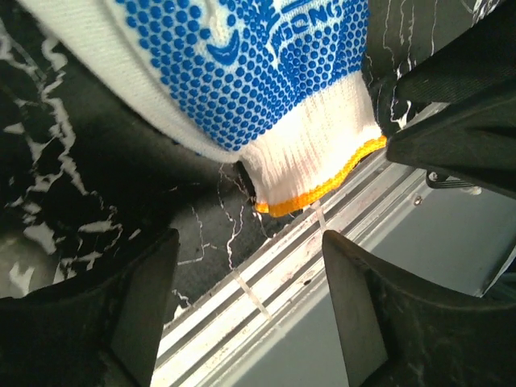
Input: What is the remaining forward travel for the fingers to reach the glove? I need it in cm. Number only.
Output: 2.6
